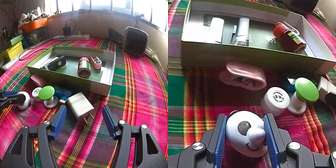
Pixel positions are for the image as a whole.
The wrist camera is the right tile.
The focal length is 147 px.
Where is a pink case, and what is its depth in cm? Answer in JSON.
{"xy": [245, 75], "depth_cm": 14.5}
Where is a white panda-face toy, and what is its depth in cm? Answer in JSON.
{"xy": [246, 134], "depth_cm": 10.4}
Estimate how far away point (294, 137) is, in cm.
14.4
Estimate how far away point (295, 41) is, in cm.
21.1
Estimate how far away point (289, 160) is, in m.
0.067
